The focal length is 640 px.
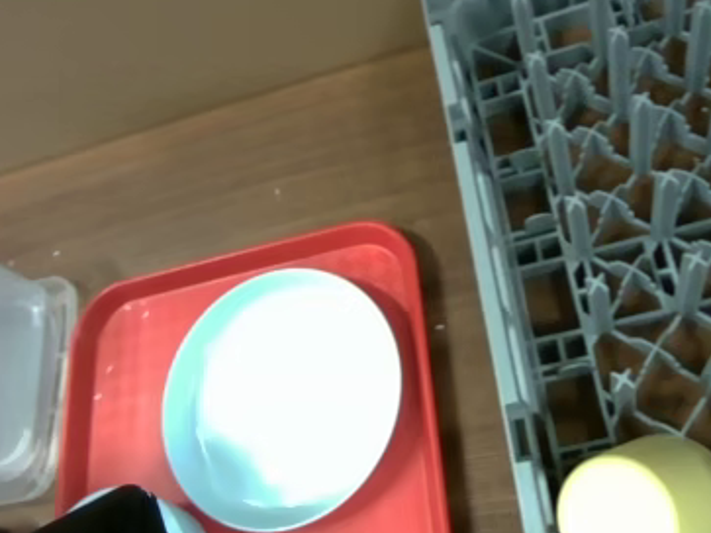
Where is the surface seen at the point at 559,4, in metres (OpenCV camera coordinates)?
(0.156, -0.199, 0.470)

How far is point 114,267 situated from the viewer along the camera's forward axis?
59.4cm

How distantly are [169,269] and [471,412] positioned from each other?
10.81 inches

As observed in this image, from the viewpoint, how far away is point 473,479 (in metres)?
0.401

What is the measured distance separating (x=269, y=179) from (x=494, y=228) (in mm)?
252

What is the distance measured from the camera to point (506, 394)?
311 millimetres

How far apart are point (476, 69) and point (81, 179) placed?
0.393 meters

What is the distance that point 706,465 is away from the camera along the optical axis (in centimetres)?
30.1

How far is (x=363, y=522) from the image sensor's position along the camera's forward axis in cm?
41.7

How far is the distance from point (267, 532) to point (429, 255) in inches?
8.61

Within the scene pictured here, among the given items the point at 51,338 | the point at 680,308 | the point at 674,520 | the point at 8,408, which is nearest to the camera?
the point at 674,520

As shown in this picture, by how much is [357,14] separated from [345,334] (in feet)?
0.849

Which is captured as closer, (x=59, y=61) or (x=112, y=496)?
(x=112, y=496)

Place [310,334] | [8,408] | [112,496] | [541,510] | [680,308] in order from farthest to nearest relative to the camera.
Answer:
1. [8,408]
2. [310,334]
3. [680,308]
4. [541,510]
5. [112,496]

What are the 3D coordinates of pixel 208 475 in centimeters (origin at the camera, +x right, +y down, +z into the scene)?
(-10.0, 14.7, 46.2)

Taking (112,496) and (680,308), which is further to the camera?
(680,308)

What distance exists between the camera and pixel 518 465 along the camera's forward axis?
298 millimetres

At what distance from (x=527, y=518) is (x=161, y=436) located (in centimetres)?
31.3

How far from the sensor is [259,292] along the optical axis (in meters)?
0.499

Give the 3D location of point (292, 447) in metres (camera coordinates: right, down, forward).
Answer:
(-0.041, 0.125, 0.447)

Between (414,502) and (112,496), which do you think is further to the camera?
(414,502)

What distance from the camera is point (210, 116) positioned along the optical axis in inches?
24.34

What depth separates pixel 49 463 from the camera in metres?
0.531
